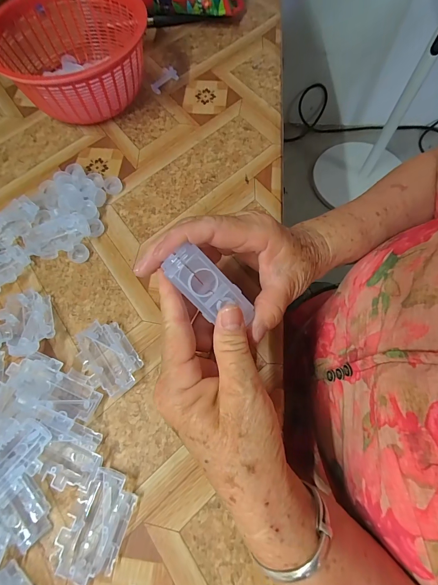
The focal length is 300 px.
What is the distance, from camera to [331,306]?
1.071ft

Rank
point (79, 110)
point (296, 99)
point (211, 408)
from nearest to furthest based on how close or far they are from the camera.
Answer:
point (211, 408)
point (79, 110)
point (296, 99)

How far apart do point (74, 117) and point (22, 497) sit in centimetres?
40.7

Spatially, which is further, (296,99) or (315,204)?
(296,99)

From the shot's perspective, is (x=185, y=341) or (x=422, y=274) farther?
(x=422, y=274)

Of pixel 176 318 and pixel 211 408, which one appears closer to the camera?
pixel 211 408

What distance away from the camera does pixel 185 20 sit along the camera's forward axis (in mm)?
502

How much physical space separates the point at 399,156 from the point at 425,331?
5.164ft

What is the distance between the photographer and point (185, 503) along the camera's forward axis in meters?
0.233

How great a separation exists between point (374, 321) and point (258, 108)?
1.076 feet

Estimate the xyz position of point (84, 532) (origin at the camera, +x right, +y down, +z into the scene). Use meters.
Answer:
(-0.104, 0.184, 0.228)

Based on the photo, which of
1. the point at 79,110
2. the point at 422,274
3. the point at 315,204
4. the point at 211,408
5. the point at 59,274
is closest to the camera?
the point at 211,408

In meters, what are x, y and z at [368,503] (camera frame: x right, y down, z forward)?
(0.103, 0.145, 0.208)

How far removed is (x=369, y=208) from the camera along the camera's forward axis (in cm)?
29.4

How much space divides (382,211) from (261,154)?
6.27 inches

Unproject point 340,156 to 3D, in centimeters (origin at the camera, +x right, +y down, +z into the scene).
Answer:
(57.4, -64.4, 143.8)

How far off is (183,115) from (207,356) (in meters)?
0.343

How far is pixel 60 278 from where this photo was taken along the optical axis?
0.312 m

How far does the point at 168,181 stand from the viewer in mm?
359

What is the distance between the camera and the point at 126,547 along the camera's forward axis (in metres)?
0.224

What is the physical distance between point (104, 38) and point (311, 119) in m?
1.445

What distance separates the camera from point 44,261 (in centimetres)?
31.8

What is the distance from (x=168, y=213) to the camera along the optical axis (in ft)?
1.115
